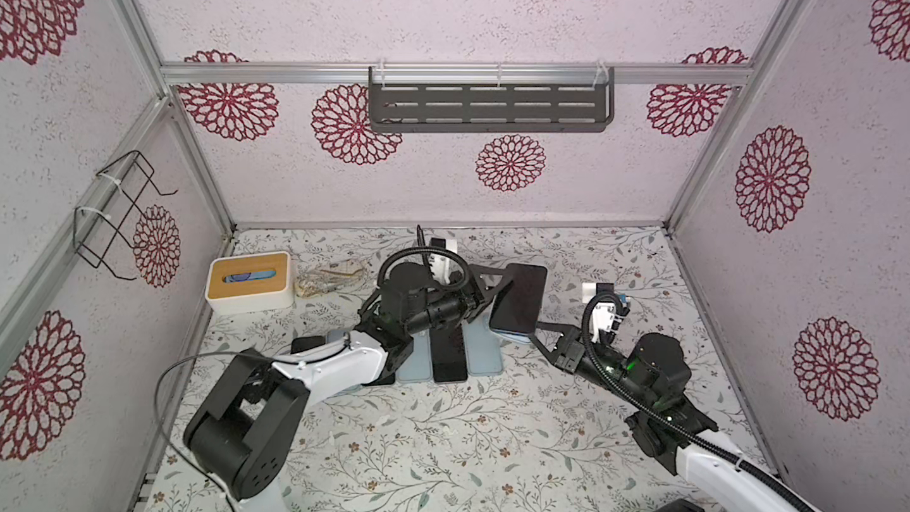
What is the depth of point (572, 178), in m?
1.182
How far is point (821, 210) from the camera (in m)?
0.820
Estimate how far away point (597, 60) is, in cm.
93.9
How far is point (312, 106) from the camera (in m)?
1.020
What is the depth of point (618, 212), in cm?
126.9
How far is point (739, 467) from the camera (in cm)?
52.6
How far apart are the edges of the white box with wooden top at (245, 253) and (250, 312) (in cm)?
14.0
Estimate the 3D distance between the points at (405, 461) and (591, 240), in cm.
72.1
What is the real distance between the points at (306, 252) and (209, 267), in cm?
22.3
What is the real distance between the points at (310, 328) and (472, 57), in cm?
66.2
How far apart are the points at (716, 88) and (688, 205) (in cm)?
30.2
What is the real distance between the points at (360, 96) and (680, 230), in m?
0.900
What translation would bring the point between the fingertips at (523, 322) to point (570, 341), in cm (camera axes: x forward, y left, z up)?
-5.1, -5.8, -2.2
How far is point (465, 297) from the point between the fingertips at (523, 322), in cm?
10.2
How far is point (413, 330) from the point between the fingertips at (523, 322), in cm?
17.4
